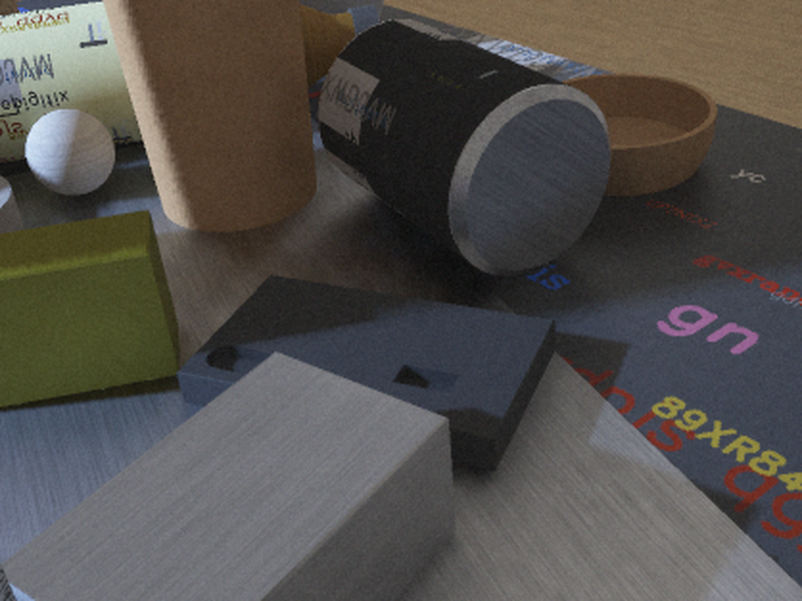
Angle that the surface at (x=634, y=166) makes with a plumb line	7 deg
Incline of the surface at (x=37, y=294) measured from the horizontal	90 deg
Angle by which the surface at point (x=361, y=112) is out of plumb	26 deg
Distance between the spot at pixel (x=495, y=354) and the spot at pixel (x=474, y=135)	0.077 metres
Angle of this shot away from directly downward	57 deg
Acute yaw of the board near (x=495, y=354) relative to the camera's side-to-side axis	23 deg
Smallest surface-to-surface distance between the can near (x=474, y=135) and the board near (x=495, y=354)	0.024 metres
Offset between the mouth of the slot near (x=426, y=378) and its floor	0.005 metres
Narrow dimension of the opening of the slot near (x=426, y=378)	0.010 metres
